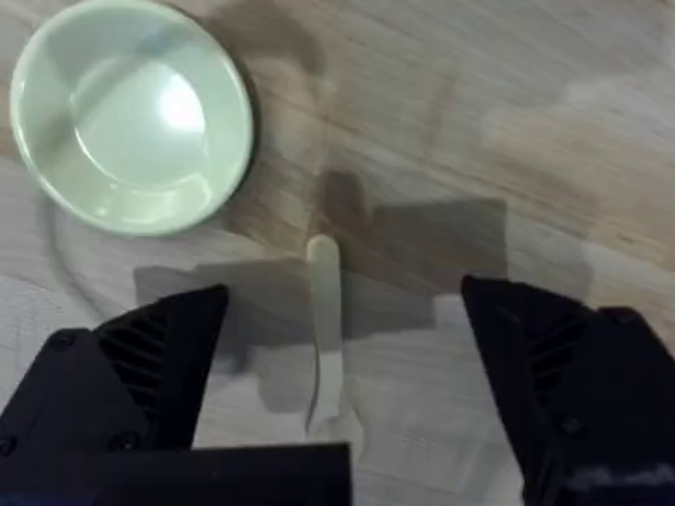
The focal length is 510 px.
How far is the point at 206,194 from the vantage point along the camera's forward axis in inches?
7.25

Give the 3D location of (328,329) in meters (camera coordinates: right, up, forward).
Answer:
(-0.004, -0.032, 0.212)

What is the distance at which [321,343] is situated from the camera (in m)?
0.21

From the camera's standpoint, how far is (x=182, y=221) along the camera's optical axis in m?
0.18

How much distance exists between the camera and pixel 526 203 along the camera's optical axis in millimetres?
205

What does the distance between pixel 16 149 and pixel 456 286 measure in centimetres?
17.5

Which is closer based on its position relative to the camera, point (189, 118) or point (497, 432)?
point (189, 118)

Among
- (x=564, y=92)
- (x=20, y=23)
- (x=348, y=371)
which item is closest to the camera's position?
(x=20, y=23)

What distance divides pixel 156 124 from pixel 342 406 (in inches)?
5.45

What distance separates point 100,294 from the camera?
0.20 meters

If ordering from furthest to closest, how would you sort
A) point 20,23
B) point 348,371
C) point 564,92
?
point 348,371 → point 564,92 → point 20,23

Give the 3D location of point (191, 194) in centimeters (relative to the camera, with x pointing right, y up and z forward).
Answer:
(-5.2, 2.1, 18.5)

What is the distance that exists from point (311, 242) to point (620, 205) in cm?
12.7

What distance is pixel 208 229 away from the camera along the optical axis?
198mm

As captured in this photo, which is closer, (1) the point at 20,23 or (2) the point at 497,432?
(1) the point at 20,23

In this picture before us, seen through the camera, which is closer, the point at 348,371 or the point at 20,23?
the point at 20,23

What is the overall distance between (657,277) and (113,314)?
0.751 ft

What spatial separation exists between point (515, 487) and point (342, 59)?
216 mm

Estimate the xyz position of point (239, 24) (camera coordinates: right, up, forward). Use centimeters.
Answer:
(-3.3, 7.8, 17.5)

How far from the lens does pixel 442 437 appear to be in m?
0.24

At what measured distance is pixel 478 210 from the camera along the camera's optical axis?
0.671ft

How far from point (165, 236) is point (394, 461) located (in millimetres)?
147

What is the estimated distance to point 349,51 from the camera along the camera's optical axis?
0.18 m
